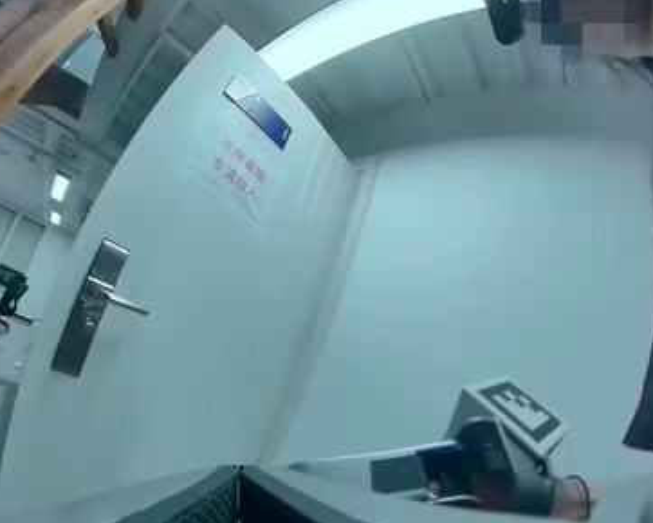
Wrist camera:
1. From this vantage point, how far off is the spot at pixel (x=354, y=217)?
Roughly 1353 mm
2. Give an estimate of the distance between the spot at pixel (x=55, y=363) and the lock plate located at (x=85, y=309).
Roughly 156 mm
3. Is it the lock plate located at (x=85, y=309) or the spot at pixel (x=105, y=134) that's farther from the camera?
The spot at pixel (x=105, y=134)
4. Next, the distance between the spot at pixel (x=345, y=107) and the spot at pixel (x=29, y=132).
Roughly 3505 mm
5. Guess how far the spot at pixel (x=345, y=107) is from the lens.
Roughly 1752 mm
